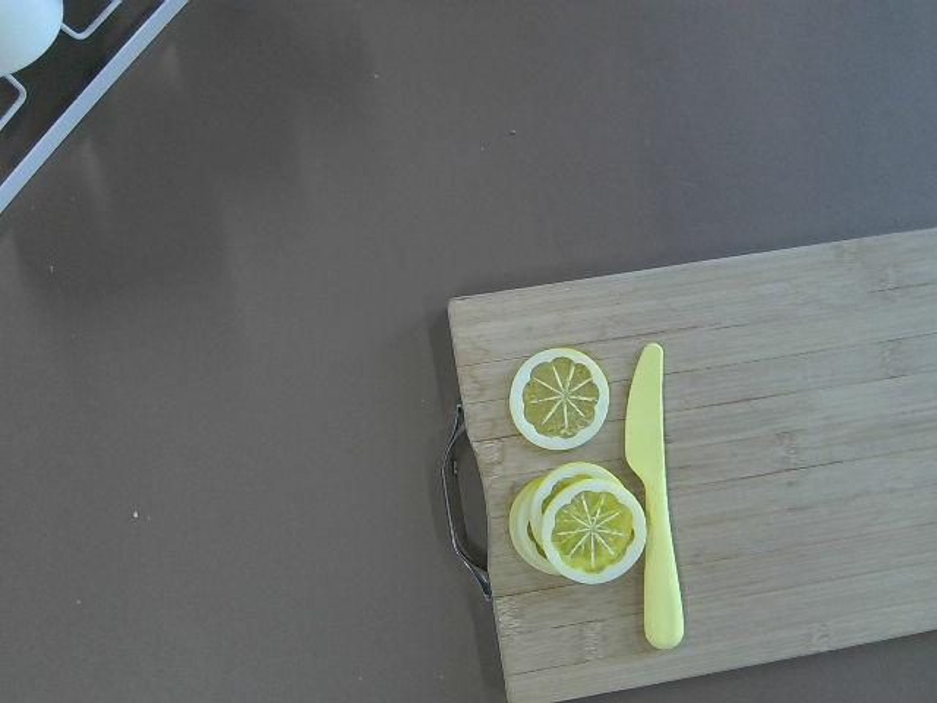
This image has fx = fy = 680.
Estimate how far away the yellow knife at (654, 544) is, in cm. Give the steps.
Actual size ≈ 16.4 cm
Opposite edges: (640, 357), (662, 647)
Size in pixels = √((662 - 640)² + (647 - 357)²) = 291 px
Depth = focal length · actual size / size in pixels = 680 · 16.4 / 291 = 38.3 cm
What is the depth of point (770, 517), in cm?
39.8
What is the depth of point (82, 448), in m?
0.394
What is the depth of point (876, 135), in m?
0.431
